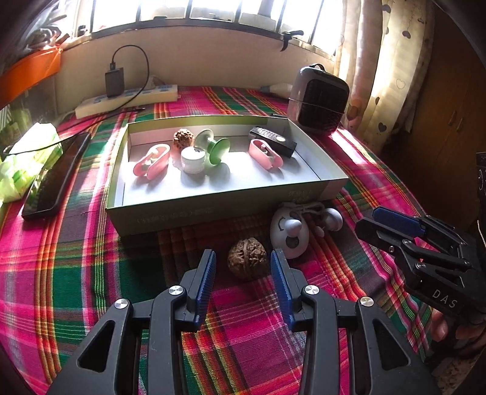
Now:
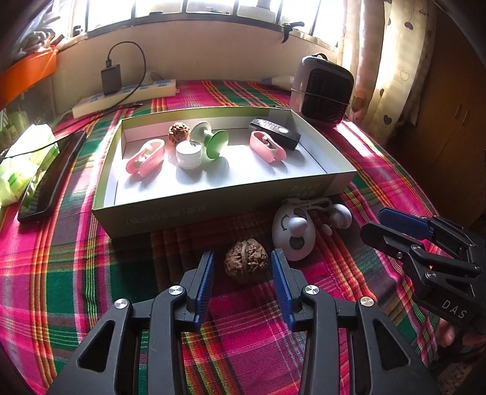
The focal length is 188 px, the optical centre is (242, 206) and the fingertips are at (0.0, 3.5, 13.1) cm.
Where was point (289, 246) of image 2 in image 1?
[286, 245]
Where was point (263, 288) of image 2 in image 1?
[262, 283]
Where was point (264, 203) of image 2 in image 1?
[262, 207]
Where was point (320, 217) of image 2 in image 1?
[313, 220]
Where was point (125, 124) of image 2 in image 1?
[131, 128]
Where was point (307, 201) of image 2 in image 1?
[302, 205]
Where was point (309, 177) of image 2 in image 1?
[304, 183]
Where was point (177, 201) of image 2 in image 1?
[183, 204]
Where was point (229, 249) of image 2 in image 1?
[231, 246]
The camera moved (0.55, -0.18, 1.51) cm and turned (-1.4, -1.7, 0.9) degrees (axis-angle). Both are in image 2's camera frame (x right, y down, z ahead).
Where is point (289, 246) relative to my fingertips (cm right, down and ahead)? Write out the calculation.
Same point in image 1: (286, 245)
Lens distortion: small
Without the rotation = (286, 245) rotated by (1.4, 1.7, -0.9) degrees = (292, 240)
Disparity in y = 240 − 246 = -6 px, too small to triangulate
Depth ≈ 12.8 cm
Right of the camera = (x − centre x) × depth / focal length = (289 − 242) × 12.8 / 188 = 3.2 cm
Down from the camera = (y − centre y) × depth / focal length = (246 − 206) × 12.8 / 188 = 2.7 cm
From the fingertips = (right, down, depth) − fingertips = (3.2, 2.7, 12.8) − (0.0, 3.5, 13.1) = (3.2, -0.8, -0.3) cm
Is that point where the fingertips would close? maybe
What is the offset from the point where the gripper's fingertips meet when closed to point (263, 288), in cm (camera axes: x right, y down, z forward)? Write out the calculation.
Same point in image 1: (262, 283)
Lens distortion: too large to triangulate
Depth ≈ 12.1 cm
Right of the camera ≈ 1.4 cm
Down from the camera ≈ 5.7 cm
From the fingertips = (right, down, depth) − fingertips = (1.4, 5.7, 12.1) − (0.0, 3.5, 13.1) = (1.4, 2.2, -1.0) cm
Is that point where the fingertips would close? no
